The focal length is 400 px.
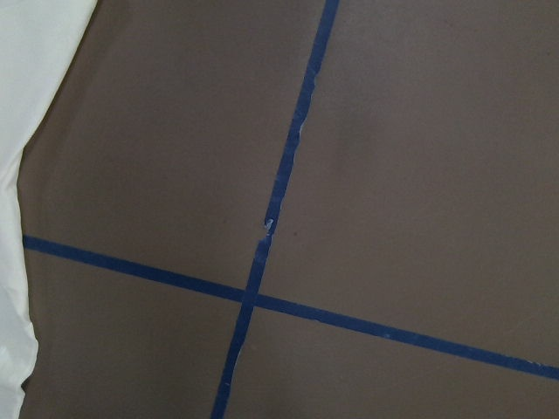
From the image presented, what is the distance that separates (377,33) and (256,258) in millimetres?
196

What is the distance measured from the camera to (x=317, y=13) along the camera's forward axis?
306 mm

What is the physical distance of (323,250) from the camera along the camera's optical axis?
31.4 cm

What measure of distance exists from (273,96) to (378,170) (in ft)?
0.324

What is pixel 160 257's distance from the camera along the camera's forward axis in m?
0.308

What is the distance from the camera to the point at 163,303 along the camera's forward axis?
12.20 inches

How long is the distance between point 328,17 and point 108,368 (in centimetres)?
31.7

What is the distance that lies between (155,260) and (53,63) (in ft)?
0.537

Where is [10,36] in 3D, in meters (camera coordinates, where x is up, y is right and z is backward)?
(0.127, -0.199, -0.295)

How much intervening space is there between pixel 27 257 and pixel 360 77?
287mm

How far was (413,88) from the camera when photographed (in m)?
0.312

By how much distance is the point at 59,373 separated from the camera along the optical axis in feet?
1.011

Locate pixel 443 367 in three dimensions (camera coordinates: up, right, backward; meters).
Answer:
(-0.128, 0.131, -0.324)

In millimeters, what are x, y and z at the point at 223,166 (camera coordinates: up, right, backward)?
(32, -44, -307)

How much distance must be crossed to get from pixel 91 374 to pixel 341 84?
11.57 inches

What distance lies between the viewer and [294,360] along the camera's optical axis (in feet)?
1.040

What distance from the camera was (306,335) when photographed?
1.039 feet

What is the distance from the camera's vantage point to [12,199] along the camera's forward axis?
0.297 metres
